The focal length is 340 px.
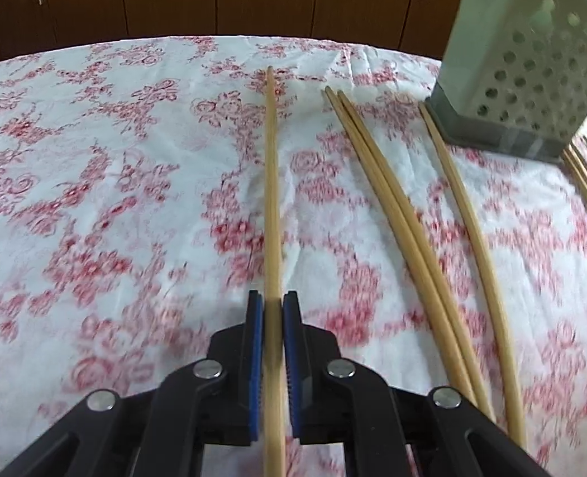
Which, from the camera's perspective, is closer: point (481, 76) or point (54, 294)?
point (54, 294)

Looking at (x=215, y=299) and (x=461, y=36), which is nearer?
(x=215, y=299)

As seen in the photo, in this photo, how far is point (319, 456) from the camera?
9.6 centimetres

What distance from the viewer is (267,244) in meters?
0.140

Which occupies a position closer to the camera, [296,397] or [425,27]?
[296,397]

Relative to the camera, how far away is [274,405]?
10.4 cm

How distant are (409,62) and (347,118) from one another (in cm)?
13.4

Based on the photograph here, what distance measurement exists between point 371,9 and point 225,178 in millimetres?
1246

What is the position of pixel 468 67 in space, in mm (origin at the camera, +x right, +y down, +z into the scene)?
(107, -100, 168)

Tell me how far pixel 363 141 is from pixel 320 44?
14.2 centimetres

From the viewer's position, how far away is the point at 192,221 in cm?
14.5

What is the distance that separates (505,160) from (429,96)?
78 mm

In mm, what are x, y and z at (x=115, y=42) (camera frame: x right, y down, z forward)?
(-165, -183, 252)

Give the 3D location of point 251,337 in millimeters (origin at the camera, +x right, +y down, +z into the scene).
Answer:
(-11, 27, 89)

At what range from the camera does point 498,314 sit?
130 mm

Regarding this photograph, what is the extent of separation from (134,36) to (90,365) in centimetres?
138.9

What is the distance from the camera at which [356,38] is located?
1147 millimetres

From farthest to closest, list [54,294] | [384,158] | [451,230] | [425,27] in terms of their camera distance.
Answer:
1. [425,27]
2. [384,158]
3. [451,230]
4. [54,294]

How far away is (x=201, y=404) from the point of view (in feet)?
0.217

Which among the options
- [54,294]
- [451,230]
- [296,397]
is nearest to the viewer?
[296,397]

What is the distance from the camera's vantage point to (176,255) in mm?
134

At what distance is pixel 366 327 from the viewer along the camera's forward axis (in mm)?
125

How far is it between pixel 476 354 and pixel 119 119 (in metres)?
0.227
